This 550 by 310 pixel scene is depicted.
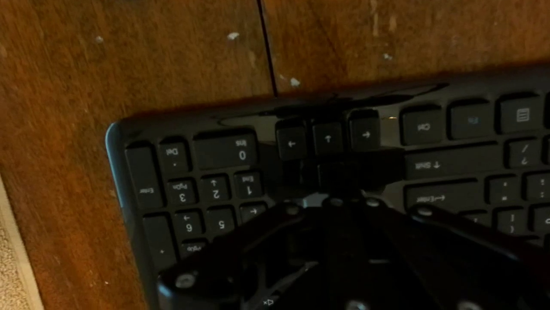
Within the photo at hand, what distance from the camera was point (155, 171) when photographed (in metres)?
0.174

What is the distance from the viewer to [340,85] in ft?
0.565

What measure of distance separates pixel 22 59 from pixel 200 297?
17.6cm

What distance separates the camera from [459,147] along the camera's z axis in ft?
0.539

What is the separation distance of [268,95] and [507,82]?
0.122 meters

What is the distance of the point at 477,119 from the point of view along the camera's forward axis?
0.523 ft

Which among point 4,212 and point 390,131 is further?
point 4,212

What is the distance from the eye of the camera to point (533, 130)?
160 millimetres

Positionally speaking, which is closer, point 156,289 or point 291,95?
point 156,289

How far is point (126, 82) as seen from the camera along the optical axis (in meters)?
0.176

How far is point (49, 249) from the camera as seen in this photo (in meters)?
0.215

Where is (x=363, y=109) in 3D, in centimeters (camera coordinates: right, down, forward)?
(4.5, -2.4, 16.3)

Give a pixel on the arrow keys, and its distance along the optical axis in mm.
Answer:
(328, 137), 164 mm

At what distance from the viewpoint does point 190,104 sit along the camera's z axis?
0.179 metres

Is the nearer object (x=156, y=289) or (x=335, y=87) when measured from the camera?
(x=156, y=289)

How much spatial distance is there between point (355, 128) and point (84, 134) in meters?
0.157

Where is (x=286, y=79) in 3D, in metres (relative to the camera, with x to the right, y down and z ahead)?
(0.005, -0.042, 0.172)
